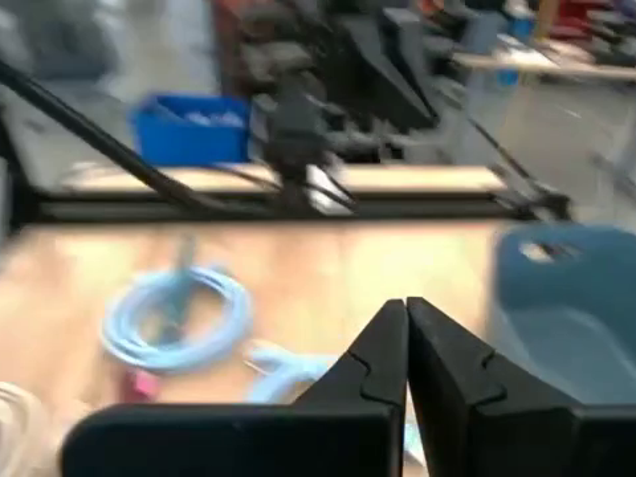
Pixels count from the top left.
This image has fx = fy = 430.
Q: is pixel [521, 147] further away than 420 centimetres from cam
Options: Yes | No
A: No
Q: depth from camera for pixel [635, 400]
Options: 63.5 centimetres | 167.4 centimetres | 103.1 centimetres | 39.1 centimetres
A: 39.1 centimetres
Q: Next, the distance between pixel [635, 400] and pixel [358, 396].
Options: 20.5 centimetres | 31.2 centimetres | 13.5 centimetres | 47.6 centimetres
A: 47.6 centimetres
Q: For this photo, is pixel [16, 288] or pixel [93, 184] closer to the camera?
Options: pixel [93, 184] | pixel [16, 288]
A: pixel [16, 288]
